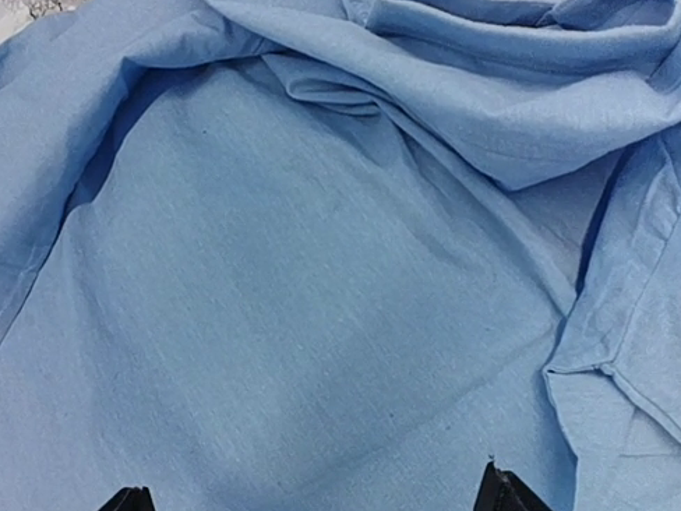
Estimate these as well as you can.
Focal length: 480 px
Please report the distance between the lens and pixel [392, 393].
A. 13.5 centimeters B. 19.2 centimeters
B
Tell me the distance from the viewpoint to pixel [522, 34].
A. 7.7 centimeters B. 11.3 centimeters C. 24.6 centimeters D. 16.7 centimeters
D
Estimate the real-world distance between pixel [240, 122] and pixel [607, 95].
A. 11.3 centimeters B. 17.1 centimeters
B
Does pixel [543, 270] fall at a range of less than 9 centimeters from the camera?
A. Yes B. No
B
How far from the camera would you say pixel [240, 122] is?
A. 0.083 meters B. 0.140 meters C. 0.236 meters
C
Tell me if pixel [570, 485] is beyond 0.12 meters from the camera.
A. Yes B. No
A
